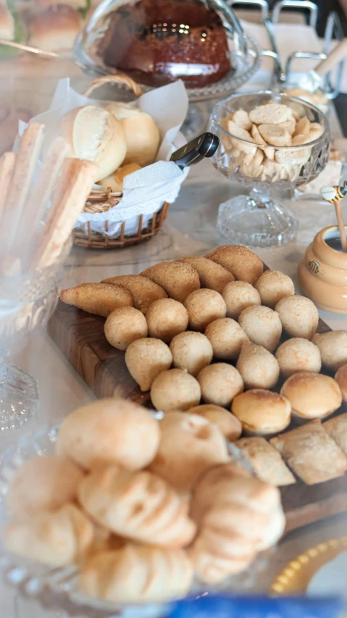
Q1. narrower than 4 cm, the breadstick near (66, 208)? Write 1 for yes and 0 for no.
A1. 1

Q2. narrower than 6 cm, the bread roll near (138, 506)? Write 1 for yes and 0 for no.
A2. 1

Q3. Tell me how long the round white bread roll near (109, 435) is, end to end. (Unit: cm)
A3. 6.9 cm.

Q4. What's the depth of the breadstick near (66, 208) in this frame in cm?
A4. 73.3 cm.

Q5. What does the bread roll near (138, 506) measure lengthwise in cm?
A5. 7.7 cm.

